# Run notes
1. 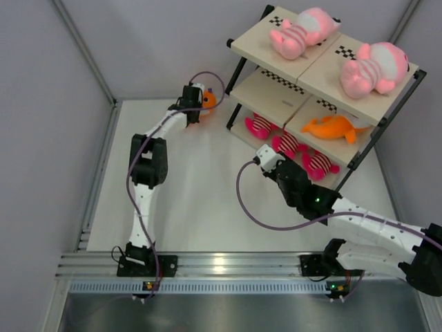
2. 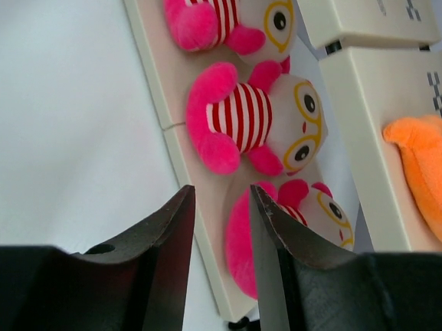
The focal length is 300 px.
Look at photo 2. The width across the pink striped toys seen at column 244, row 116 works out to 12 cm.
